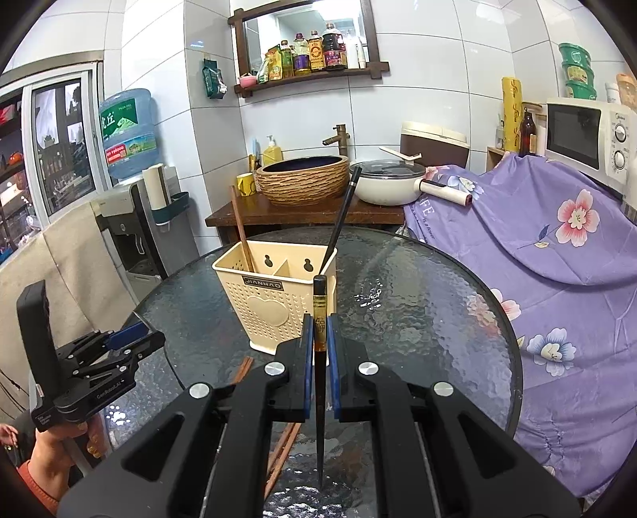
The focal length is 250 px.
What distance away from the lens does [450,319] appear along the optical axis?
36.4cm

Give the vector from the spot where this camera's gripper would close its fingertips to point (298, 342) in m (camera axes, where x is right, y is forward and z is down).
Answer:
(-0.009, -0.030, 0.000)

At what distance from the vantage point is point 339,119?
1.077m

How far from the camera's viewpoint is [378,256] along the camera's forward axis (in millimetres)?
569

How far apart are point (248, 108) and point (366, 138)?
0.660m

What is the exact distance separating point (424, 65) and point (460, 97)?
23.3cm

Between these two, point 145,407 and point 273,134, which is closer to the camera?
point 145,407

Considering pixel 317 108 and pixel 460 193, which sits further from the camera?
pixel 317 108

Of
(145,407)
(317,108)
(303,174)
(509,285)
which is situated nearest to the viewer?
(145,407)

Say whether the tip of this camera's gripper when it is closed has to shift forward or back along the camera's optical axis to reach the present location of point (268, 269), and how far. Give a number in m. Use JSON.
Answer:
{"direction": "forward", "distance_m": 0.216}

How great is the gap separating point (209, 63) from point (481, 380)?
4.602ft

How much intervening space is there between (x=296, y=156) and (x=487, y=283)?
1.072 meters

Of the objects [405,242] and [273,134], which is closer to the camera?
[405,242]

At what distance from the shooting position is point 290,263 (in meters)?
0.327

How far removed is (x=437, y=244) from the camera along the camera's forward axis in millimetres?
710

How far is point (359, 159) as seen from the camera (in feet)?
3.809

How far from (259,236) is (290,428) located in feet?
1.914

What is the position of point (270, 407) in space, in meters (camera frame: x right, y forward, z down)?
(-0.015, 0.066, 0.048)

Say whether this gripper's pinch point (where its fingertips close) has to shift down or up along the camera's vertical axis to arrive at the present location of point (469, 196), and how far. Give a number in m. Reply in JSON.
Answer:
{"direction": "up", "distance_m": 0.219}

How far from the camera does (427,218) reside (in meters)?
0.750

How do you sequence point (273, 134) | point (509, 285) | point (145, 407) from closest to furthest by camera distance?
point (145, 407)
point (509, 285)
point (273, 134)

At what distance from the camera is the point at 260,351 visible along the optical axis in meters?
0.360

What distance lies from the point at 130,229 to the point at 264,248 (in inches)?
34.99

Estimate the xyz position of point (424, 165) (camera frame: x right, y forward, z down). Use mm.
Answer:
(425, 865, -365)

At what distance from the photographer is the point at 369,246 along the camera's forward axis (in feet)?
2.005

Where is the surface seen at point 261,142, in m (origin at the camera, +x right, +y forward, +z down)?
(-0.312, 1.221, -0.633)

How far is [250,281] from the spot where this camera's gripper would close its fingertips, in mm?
164
